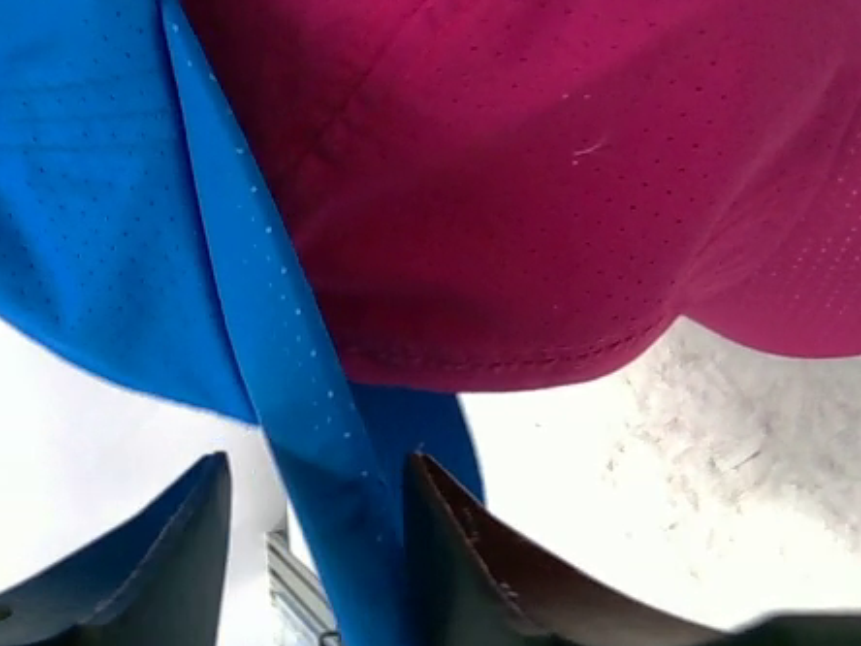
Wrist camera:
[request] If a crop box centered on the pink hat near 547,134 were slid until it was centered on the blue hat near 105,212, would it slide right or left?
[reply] Left
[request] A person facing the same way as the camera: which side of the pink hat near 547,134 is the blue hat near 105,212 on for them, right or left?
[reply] Left
